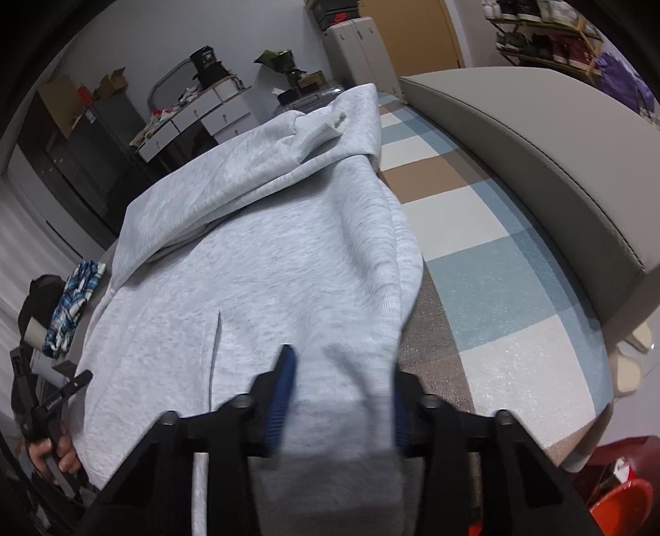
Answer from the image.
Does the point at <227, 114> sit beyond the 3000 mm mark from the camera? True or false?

False.

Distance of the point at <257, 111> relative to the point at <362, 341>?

My estimate is 1857 mm.

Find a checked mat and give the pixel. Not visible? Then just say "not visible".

<474, 256>

